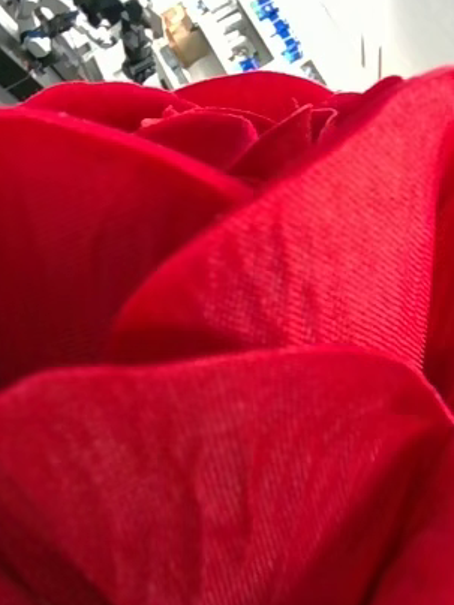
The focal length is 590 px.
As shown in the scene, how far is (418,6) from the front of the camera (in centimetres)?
418.2

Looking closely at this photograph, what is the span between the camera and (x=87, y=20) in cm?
360.0

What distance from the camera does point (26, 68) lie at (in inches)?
142.08

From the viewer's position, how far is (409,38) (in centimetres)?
456.3

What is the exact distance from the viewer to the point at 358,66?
578.6 cm

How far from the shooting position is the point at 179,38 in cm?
632.8

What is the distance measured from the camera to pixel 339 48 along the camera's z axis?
585.1cm

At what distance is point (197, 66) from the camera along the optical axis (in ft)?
20.682

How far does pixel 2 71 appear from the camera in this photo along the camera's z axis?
11.320 feet
